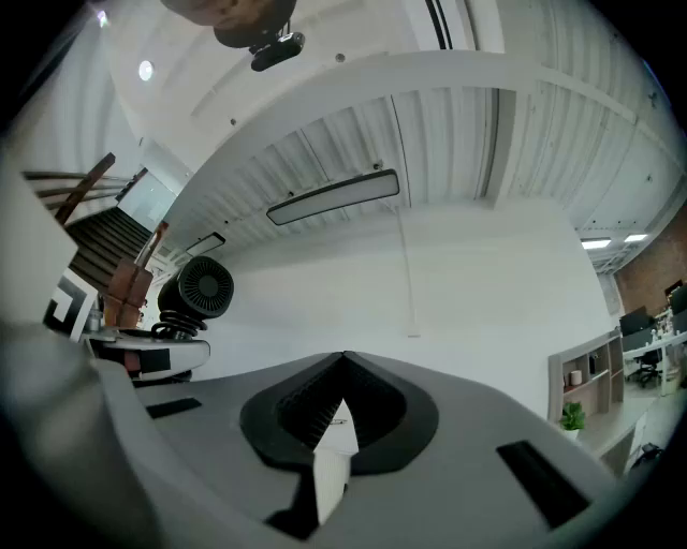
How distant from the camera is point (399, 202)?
5.022 feet

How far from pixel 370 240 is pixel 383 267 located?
34.3cm

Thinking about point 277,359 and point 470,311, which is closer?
point 470,311

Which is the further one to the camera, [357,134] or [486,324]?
[357,134]

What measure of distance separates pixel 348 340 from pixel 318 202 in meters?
1.114

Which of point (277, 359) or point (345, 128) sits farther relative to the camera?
point (277, 359)

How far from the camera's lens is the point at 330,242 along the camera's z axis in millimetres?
1769

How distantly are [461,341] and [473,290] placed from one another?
38.8 centimetres

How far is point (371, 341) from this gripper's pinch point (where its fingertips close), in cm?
113.7

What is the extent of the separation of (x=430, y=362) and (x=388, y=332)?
1.181 ft

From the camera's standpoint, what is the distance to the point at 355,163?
121.8 centimetres

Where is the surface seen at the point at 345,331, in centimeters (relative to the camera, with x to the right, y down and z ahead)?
(1.0, 46.2, 124.2)

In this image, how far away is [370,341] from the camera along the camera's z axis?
3.714ft

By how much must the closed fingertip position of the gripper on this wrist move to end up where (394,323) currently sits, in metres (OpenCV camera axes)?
(0.377, 0.310, 1.022)

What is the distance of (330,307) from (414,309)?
70.0cm

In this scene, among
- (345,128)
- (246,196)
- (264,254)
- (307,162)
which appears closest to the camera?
(345,128)

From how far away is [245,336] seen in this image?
5.347 ft

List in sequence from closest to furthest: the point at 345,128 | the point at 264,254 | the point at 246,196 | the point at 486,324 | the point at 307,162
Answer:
the point at 486,324
the point at 345,128
the point at 307,162
the point at 246,196
the point at 264,254

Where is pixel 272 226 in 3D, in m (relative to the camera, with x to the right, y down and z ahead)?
(-0.967, -0.635, 2.034)

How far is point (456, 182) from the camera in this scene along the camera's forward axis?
1199 mm

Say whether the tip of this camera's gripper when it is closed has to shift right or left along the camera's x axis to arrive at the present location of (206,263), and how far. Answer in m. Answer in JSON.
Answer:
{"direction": "left", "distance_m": 0.138}

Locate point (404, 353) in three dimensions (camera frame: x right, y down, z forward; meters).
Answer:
(0.413, 0.546, 1.007)

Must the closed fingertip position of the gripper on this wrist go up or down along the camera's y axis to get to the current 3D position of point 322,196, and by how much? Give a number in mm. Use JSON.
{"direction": "up", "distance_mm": 645}

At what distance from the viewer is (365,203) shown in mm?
1589

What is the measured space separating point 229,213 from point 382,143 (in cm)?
200.1

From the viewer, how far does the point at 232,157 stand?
1.001 metres

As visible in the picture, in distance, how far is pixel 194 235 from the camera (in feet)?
7.462
